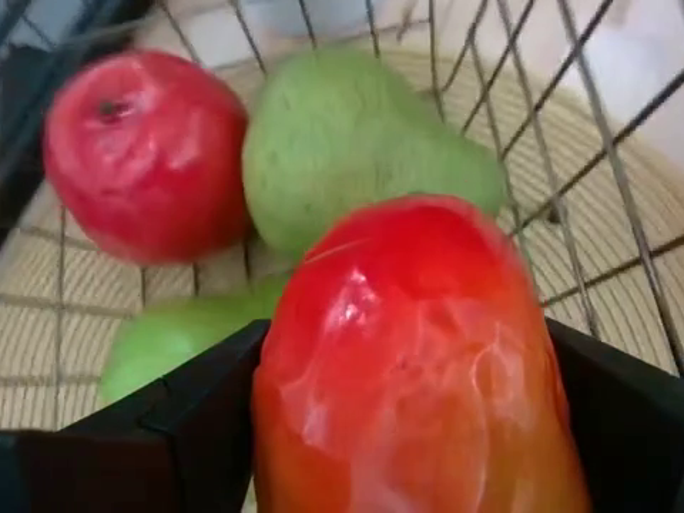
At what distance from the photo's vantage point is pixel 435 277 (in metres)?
0.08

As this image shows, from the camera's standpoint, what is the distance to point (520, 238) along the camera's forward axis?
201mm

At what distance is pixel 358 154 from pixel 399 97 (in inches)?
1.15

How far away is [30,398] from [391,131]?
0.699 ft

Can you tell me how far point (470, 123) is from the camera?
0.22 m

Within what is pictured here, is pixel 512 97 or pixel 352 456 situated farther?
pixel 512 97

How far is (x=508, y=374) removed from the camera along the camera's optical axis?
0.230ft

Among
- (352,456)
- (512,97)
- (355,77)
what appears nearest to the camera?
(352,456)

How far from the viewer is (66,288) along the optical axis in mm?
238

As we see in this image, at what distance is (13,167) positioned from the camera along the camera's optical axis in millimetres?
247

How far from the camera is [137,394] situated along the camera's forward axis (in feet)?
0.23

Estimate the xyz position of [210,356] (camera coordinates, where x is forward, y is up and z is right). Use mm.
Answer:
(84, -18, -24)

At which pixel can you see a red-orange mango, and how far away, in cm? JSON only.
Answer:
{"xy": [419, 356], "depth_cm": 7.0}

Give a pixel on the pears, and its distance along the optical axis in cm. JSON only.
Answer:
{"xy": [348, 143], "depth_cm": 14.9}

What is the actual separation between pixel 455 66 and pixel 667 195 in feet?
0.38

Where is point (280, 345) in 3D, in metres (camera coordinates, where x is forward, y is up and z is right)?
(0.081, -0.016, -0.011)

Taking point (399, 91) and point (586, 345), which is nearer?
point (586, 345)

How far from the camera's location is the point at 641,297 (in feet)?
0.61
